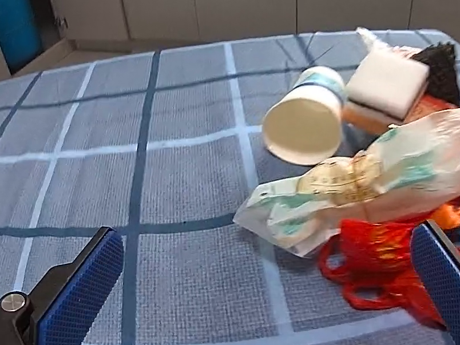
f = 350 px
[request] Should the camera swing right or left to carry the white paper cup away from the centre of the view?
[reply] left
[request] Where would you grab the white paper cup, its right or left side, to pull it in toward the middle of the image?
[reply] left
